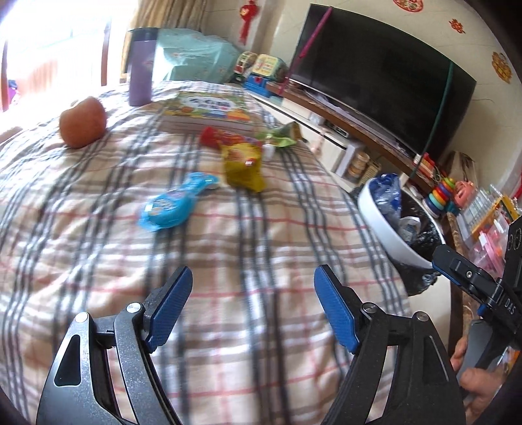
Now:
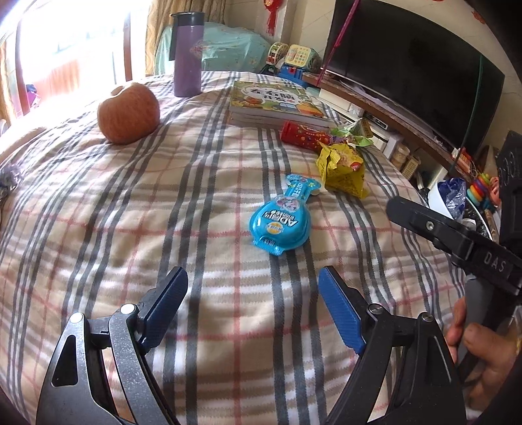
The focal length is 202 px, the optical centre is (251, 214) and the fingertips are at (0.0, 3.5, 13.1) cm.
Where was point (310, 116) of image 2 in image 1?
[235, 122]
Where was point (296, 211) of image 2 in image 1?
[179, 199]
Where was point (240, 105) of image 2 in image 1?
[172, 114]
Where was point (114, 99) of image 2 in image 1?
[70, 110]
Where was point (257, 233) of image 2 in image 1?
[143, 216]
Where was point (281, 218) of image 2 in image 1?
[163, 204]
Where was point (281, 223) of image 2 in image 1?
[161, 208]
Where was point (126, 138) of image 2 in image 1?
[77, 143]
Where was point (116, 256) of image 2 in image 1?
[55, 232]
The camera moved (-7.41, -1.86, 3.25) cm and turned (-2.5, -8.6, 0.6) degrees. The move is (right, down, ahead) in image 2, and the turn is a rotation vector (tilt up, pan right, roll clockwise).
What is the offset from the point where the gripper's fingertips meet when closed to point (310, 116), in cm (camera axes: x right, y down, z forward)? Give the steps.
Same point in image 1: (235, 122)
Lens distortion: too large to triangulate
Depth by eye ≈ 27.8 cm
Right of the camera ≈ 9.3 cm
Down from the camera ≈ -15.2 cm
From the fingertips = (right, down, depth) - fingertips = (9.3, -15.2, 27.8) - (0.0, 3.5, 13.1) = (9.3, -18.7, 14.7) cm
Between the fingers? no
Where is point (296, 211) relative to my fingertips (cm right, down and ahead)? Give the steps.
Same point in image 1: (179, 199)
Lens distortion: small
With the camera's turn undone = (179, 199) rotated by (2.5, 8.6, -0.6) degrees = (211, 191)
Parallax in x = 211 - 296 = -85 px
Pixels from centre = 211 - 251 = -40 px
Depth = (focal length * move right - pixels from centre * move ahead) / parallax = (202 * (-7.41) - (-40) * 3.25) / (-85) = (-1496.82 - (-130)) / (-85) = -1366.82 / (-85) = 16.1 cm
Right of the camera = (x - centre x) * depth / focal length = (296 - 251) * 16.1 / 202 = 3.6 cm
Down from the camera = (y - centre y) * depth / focal length = (211 - 214) * 16.1 / 202 = -0.2 cm
From the fingertips = (right, down, depth) - fingertips = (3.6, -0.2, 16.1) - (0.0, 3.5, 13.1) = (3.6, -3.7, 3.0) cm
Between the fingers? no
